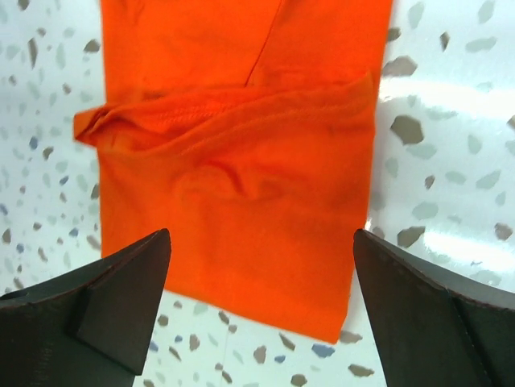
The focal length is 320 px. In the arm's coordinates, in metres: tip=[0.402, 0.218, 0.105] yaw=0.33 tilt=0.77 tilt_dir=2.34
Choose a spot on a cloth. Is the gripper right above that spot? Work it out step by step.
Cloth: at (231, 133)
Going straight down, the gripper lands at: (304, 204)
Gap right in the picture ~ -0.051 m
Gap up in the picture ~ 0.048 m
Picture right, in the arm's axes = (cos(yaw), sin(yaw)) = (cos(0.33), sin(0.33)) = (0.946, 0.324)
Picture up, in the arm's axes = (-sin(yaw), cos(yaw)) = (-0.324, 0.946)
Move = gap right * picture right + gap up * picture up = -0.051 * (0.946, 0.324) + 0.048 * (-0.324, 0.946) = (-0.064, 0.029) m
Goal = tip + move = (0.402, 0.218) + (-0.064, 0.029) = (0.338, 0.247) m
Distance to move = sqrt((-0.064)**2 + 0.029**2) = 0.070 m
Lined up (within 0.02 m)? 0.070 >= 0.02, so no
